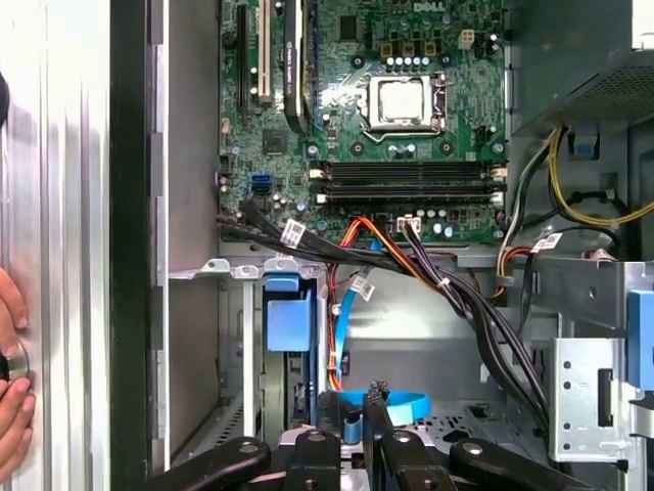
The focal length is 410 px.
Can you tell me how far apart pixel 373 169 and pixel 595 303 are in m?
0.187

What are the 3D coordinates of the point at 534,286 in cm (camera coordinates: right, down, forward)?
(14.8, 2.6, 28.6)

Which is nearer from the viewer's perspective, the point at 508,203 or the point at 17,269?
the point at 508,203

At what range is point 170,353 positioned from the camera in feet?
0.840

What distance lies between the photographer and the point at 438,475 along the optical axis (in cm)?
8.9

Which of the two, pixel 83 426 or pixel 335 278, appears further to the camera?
pixel 83 426

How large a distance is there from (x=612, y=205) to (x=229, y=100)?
34.3 centimetres

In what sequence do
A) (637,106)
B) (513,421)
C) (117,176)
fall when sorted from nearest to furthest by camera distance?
(117,176) → (637,106) → (513,421)

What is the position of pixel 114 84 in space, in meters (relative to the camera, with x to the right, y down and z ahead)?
(-0.103, -0.081, 0.195)

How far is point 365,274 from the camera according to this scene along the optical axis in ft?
1.007

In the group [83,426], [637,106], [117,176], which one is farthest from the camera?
[83,426]

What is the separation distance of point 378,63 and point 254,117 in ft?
0.379

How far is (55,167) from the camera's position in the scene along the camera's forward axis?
37.7 cm

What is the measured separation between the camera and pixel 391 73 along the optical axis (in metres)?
0.343

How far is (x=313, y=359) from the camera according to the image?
0.716 ft

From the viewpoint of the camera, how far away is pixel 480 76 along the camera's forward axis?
1.119 ft

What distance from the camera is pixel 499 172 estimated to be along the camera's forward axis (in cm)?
32.2

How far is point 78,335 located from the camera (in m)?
0.378

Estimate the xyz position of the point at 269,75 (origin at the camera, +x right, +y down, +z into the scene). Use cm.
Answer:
(-4.8, -14.6, 33.7)

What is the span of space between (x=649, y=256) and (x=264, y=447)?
349mm

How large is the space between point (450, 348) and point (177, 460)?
236mm

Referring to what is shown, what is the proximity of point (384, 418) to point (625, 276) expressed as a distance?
0.492 feet

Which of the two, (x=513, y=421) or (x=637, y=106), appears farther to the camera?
(x=513, y=421)
